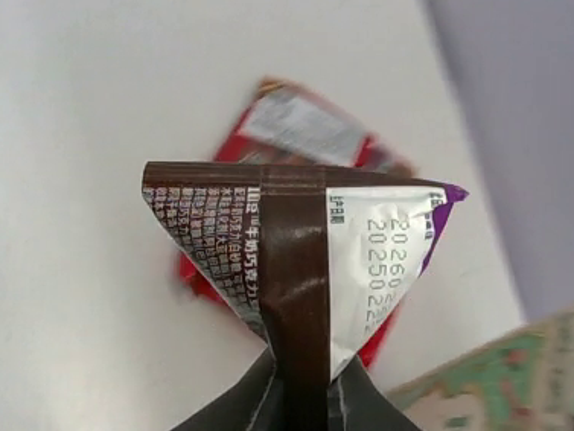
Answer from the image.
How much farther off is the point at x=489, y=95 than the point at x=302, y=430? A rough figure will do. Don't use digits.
five hundred fifty-two millimetres

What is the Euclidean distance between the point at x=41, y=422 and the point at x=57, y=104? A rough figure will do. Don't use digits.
two hundred forty-five millimetres

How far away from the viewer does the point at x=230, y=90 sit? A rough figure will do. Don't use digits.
five hundred seventy-four millimetres

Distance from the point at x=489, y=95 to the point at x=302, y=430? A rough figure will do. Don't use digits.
six hundred twenty-four millimetres

